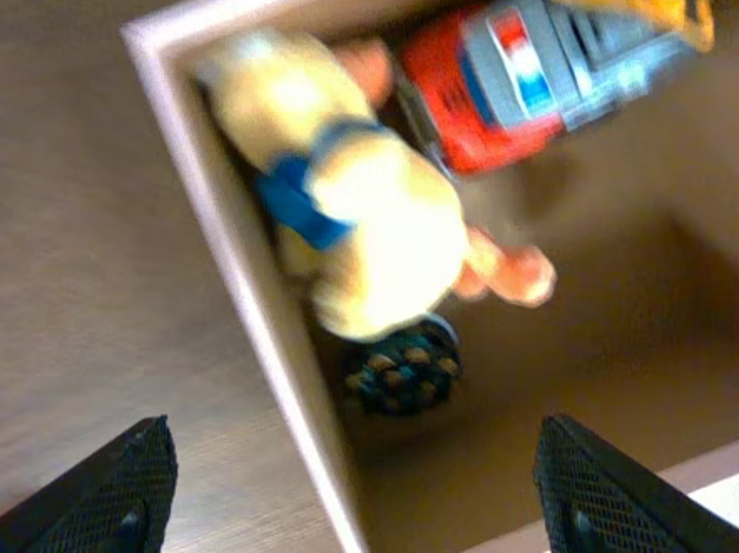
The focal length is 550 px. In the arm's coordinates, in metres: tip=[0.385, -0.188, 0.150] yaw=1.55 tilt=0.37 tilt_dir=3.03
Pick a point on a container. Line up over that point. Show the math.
Container: at (701, 209)
Where the gripper would land: (347, 321)
Error right in the picture: about 0.156 m
Error up in the picture: about 0.043 m
Picture right, in the arm's axes = (cos(yaw), sin(yaw)) = (cos(1.55), sin(1.55)) = (0.021, 1.000)
Picture up, in the arm's axes = (-sin(yaw), cos(yaw)) = (-1.000, 0.021)
Move = error right * picture right + error up * picture up = 0.156 * (0.021, 1.000) + 0.043 * (-1.000, 0.021) = (-0.040, 0.157) m
Goal = tip + move = (0.385, -0.188) + (-0.040, 0.157) = (0.345, -0.031) m
Length of the move = sqrt((-0.040)^2 + 0.157^2) = 0.162 m
Already lined up (within 0.02 m)? 0.162 >= 0.02, so no
